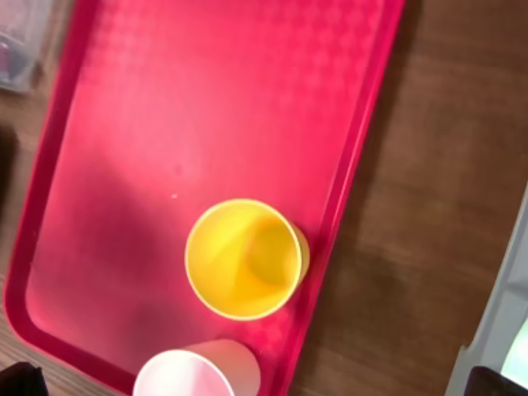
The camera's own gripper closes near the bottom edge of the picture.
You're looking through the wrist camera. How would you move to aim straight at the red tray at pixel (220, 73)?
Left: 0.03 metres, up: 0.03 metres

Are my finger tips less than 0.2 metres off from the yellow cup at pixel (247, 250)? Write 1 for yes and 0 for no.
0

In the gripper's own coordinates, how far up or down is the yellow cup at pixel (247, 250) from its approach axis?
Down: 0.09 metres

